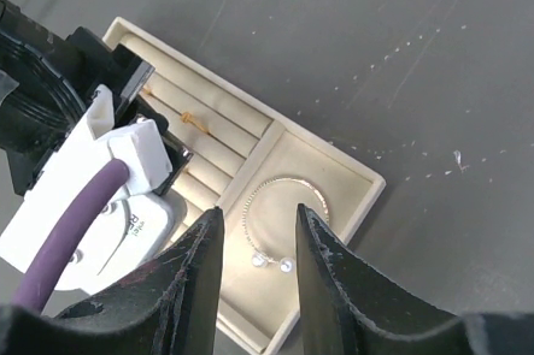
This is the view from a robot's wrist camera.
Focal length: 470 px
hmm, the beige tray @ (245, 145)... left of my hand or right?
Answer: left
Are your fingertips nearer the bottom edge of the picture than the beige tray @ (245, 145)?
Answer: yes
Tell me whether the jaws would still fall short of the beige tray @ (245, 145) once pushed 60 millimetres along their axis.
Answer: yes
